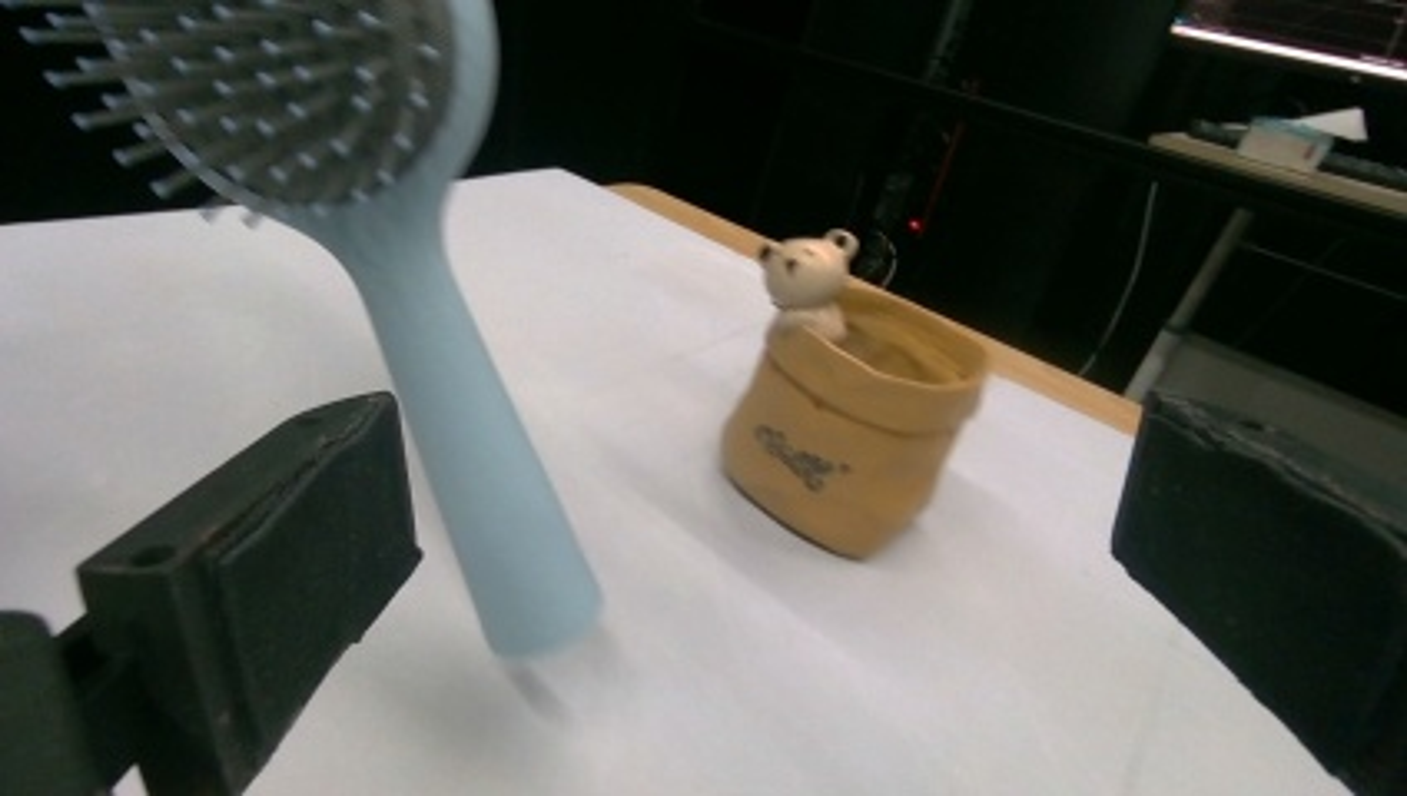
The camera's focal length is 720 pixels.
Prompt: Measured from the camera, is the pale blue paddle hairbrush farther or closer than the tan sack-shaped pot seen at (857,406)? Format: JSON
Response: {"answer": "closer"}

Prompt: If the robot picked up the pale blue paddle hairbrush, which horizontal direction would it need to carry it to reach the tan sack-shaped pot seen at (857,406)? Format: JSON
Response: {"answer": "right"}

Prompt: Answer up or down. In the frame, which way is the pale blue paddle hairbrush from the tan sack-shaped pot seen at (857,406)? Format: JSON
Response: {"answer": "up"}

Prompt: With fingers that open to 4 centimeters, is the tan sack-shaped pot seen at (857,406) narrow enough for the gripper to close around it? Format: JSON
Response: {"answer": false}

